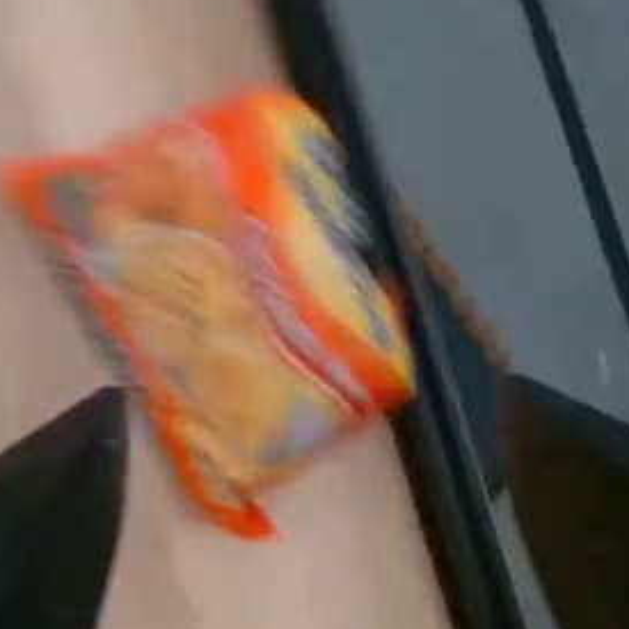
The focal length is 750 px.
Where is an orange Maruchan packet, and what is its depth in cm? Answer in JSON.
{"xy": [202, 229], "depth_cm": 23.6}
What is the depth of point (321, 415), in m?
0.24
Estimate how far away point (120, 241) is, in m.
0.24
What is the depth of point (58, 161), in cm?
25.0
